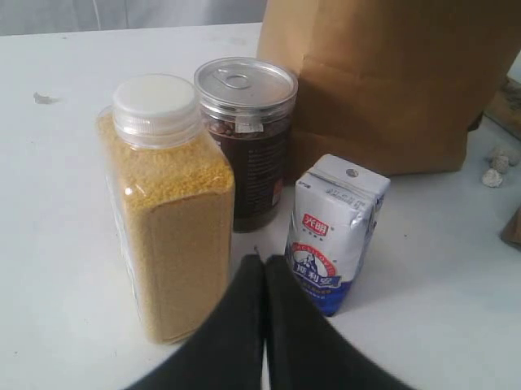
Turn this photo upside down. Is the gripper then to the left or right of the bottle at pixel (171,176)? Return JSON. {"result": "left"}
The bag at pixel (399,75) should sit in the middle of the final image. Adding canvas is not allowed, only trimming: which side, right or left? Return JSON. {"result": "left"}
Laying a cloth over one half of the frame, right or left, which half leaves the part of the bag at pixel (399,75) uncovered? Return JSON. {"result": "left"}
